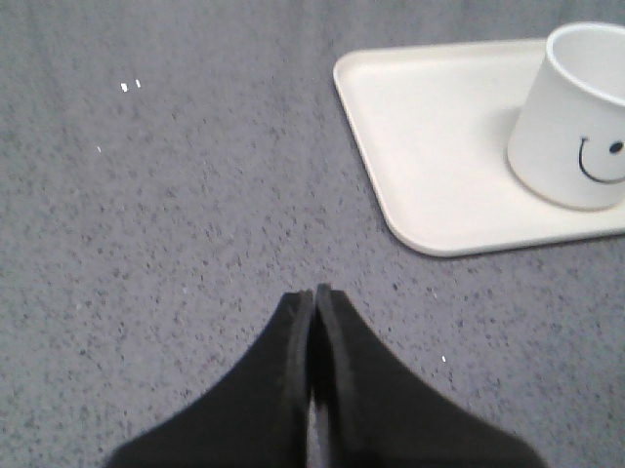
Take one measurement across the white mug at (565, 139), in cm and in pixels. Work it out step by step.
Physical size ≈ 11.7 cm
Opposite edges: (565, 25), (565, 205)
Size in pixels = 205 - 25 = 180 px
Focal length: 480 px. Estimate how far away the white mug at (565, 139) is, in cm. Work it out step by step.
Distance = focal length × physical size / size in pixels = 480 × 11.7 / 180 = 31.2 cm
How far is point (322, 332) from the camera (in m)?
0.093
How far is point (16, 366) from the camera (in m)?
0.242
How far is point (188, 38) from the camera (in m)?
0.449
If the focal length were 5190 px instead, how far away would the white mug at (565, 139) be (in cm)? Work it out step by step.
Distance = focal length × physical size / size in pixels = 5190 × 11.7 / 180 = 337.3 cm
